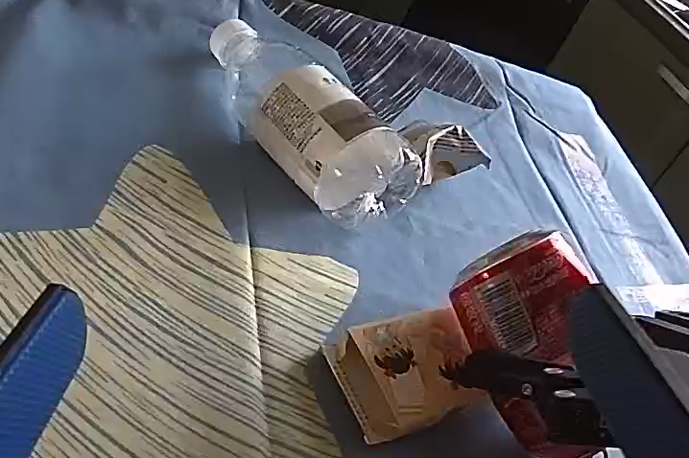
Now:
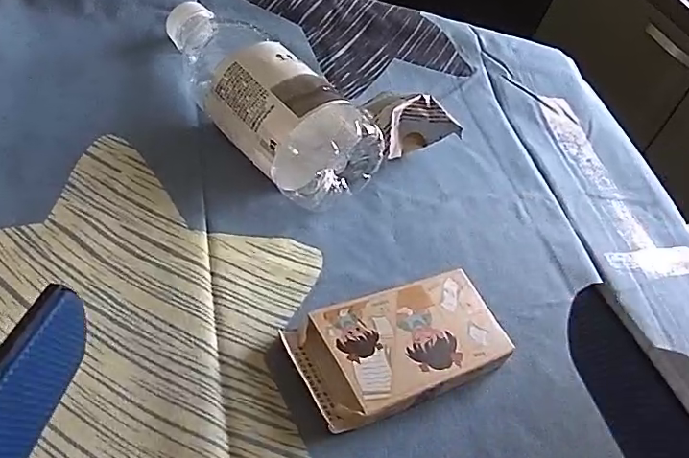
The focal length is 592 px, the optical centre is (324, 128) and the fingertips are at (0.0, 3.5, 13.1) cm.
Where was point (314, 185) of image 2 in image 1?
[354, 207]
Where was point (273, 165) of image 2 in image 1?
[316, 185]
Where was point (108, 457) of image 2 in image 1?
out of view
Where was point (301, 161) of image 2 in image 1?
[344, 183]
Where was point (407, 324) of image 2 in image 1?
[439, 344]
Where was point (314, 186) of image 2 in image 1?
[354, 208]
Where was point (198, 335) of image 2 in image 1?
[241, 345]
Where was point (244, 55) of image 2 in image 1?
[290, 76]
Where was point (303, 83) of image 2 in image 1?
[349, 108]
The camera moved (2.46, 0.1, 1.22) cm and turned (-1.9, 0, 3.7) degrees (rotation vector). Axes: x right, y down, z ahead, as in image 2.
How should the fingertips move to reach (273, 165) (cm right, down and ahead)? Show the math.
Match in image 1: (316, 185)
Lens distortion: small
Without the rotation = (316, 185) rotated by (1.9, 0, -3.7) degrees = (319, 166)
Shift in x = 319 - 273 = 46 px
Pixels from centre = 319 - 324 = -5 px
Depth = (focal length * move right - pixels from centre * move ahead) / shift = (592 * 2.46 - (-5) * 1.22) / 46 = (1456.32 - (-6.1)) / 46 = 1462.42 / 46 = 31.8 cm
Right of the camera = (x - centre x) * depth / focal length = (273 - 324) * 31.8 / 592 = -2.7 cm
Down from the camera = (y - centre y) * depth / focal length = (165 - 128) * 31.8 / 592 = 2.0 cm
From the fingertips = (right, down, depth) - fingertips = (-2.7, 2.0, 31.8) - (0.0, 3.5, 13.1) = (-2.7, -1.5, 18.7) cm
Is that point where the fingertips would close? no
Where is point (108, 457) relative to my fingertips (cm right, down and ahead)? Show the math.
Match in image 1: out of view, so can't triangulate
Depth by eye ≈ 19.1 cm
Right of the camera ≈ -8.3 cm
Down from the camera ≈ 12.7 cm
From the fingertips = (right, down, depth) - fingertips = (-8.3, 12.7, 19.1) - (0.0, 3.5, 13.1) = (-8.3, 9.2, 6.0) cm
Is that point where the fingertips would close? no
